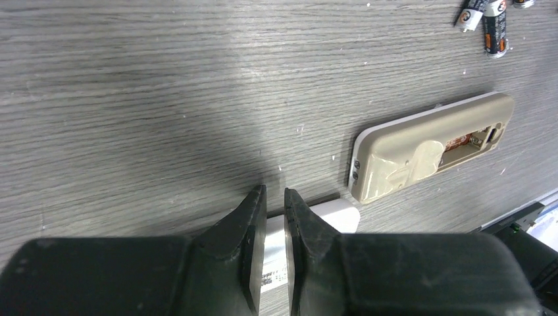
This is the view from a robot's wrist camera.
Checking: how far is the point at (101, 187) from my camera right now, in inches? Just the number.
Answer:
4.3
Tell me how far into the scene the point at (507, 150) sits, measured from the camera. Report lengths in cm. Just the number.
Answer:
27.9
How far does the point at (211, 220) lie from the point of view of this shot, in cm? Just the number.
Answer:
14.5
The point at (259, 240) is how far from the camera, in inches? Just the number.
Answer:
4.8
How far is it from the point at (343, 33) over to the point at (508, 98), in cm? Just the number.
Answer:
14.4
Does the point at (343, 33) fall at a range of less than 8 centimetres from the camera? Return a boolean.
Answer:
false
